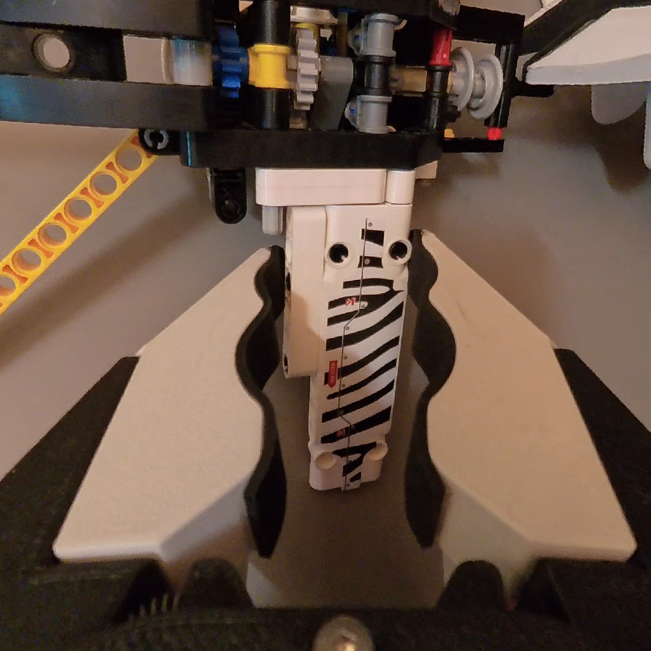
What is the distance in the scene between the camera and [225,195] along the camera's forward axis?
0.126 m

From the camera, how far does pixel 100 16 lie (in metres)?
0.091

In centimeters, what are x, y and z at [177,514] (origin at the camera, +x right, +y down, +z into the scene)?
(-1.9, 2.4, 6.9)

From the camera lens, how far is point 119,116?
0.322ft

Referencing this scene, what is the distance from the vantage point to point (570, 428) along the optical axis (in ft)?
0.257

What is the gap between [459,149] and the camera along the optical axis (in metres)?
0.153

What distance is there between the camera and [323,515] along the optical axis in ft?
0.544

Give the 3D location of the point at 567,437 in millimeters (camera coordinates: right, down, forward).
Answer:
(37, 17, 77)

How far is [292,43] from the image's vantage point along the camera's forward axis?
108 mm

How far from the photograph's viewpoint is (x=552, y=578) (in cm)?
6.1

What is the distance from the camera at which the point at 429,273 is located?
0.118 metres

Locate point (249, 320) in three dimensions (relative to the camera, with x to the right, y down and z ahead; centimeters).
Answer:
(-1.5, -0.1, 10.3)
